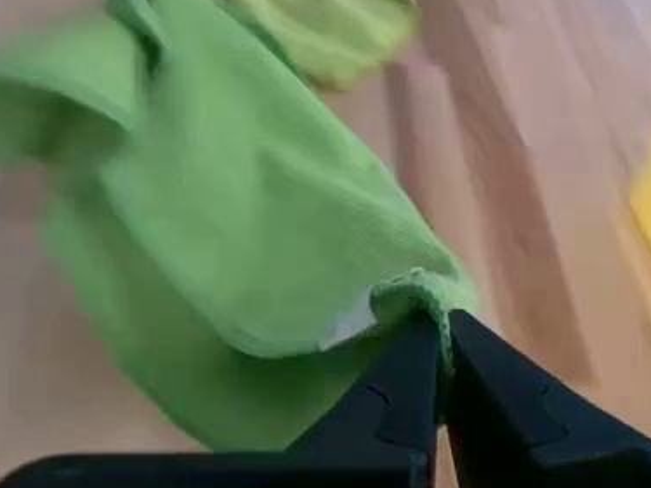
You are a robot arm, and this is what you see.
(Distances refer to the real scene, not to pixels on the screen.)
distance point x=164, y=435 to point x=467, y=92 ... 28 cm.
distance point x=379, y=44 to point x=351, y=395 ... 35 cm.
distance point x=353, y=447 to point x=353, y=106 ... 32 cm.
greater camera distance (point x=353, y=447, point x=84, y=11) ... Point x=84, y=11.
